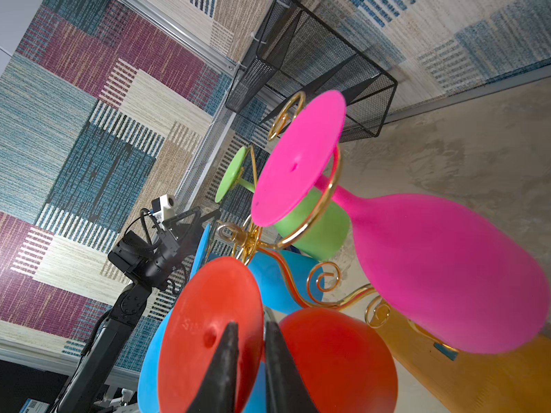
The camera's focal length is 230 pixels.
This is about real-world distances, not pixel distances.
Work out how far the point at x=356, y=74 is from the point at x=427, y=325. 0.534 m
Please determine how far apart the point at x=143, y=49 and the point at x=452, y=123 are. 0.833 m
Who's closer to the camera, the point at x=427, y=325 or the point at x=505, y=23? The point at x=427, y=325
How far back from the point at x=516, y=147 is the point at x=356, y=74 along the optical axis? 0.174 m
